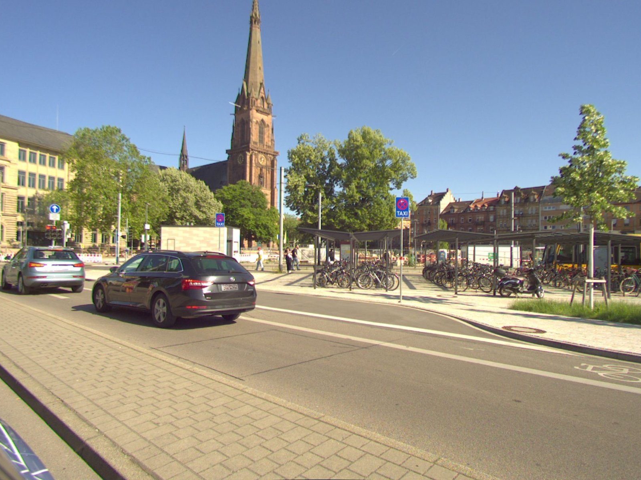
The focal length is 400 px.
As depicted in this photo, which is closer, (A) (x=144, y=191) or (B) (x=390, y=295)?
(B) (x=390, y=295)

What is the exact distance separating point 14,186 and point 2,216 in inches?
210

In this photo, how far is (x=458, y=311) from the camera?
1072cm

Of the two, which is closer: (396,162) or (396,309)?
(396,309)

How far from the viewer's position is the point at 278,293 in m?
15.1

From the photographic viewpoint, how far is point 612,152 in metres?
11.3

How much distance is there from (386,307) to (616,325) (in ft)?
17.5

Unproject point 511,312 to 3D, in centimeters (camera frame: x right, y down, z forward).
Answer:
(524, 195, 1094)

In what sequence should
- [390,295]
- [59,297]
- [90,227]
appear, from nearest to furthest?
[59,297] < [390,295] < [90,227]

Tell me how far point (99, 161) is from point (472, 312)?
219ft

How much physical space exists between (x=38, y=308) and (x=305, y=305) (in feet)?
22.5

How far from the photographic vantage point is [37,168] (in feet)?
236

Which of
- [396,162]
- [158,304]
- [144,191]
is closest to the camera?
[158,304]

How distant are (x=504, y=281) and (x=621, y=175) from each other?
563 centimetres

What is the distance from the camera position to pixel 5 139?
65.9 meters

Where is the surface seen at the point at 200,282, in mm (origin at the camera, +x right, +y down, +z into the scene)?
(-2156, 745, 7175)

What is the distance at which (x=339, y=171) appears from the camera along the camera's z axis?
60058 mm

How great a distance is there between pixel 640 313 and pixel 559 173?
4675 mm

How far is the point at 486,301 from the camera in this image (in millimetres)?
14368

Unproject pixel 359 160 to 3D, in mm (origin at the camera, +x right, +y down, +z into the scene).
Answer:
(5851, -11758, 60407)

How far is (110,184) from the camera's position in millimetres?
61176

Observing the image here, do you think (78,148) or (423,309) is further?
(78,148)

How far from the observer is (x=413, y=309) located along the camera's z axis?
10928 millimetres
